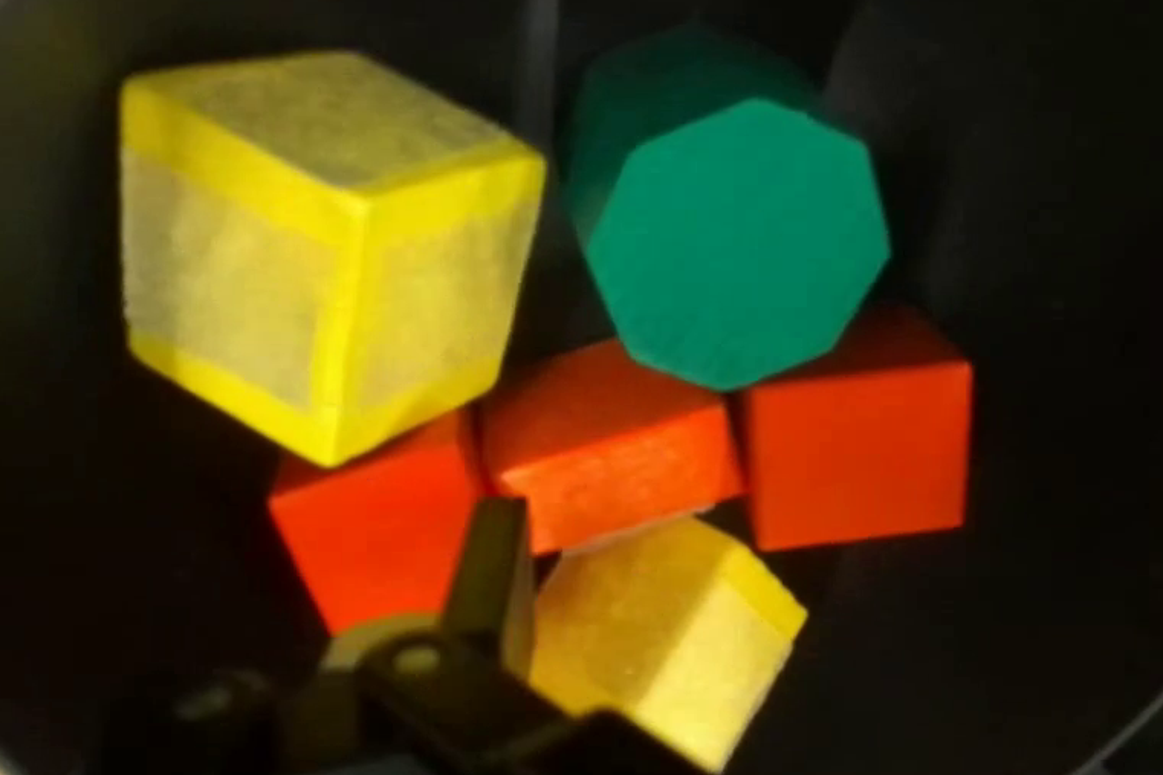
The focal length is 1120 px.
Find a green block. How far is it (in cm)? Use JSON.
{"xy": [725, 202], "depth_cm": 14.1}
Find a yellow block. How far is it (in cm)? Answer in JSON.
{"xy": [330, 197], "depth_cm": 11.9}
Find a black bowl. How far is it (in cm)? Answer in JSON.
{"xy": [1064, 80], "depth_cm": 14.5}
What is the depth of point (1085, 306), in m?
0.161
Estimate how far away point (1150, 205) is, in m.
0.143
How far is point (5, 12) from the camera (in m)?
0.096
